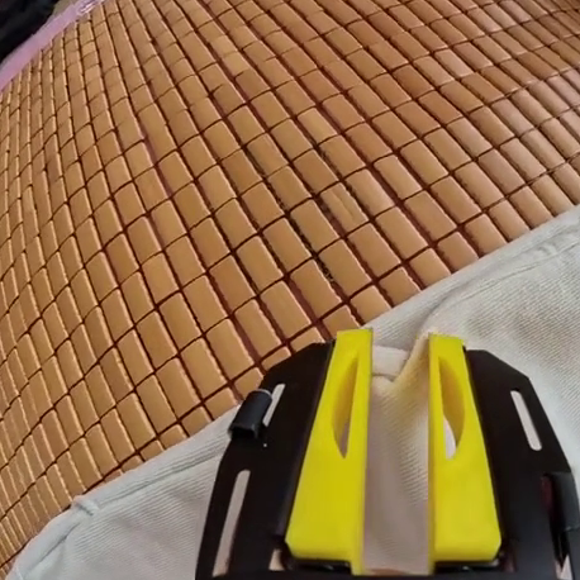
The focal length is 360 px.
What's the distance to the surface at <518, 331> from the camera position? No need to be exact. roughly 7 in
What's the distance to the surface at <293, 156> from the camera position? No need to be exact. roughly 11 in
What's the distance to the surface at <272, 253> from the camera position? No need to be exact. roughly 10 in
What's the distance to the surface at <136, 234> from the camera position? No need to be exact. roughly 11 in
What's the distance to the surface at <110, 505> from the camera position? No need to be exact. roughly 8 in
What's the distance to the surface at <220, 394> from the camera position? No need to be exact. roughly 9 in
